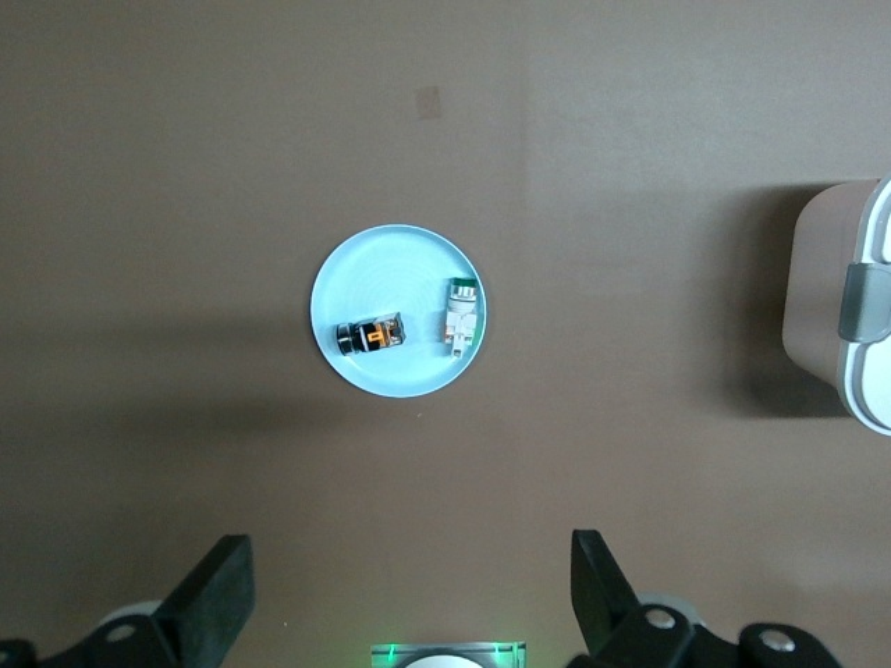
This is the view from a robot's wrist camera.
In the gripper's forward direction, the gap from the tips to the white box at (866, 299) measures 11 inches.
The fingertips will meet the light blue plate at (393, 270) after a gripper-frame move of 2 inches left, 4 inches up and 17 inches forward.
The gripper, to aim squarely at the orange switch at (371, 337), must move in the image up.
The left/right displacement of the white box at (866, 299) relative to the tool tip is 13 inches right.
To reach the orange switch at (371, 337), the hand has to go left.
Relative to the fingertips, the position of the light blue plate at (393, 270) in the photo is higher.
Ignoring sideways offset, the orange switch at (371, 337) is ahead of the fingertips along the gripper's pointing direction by 16 inches.
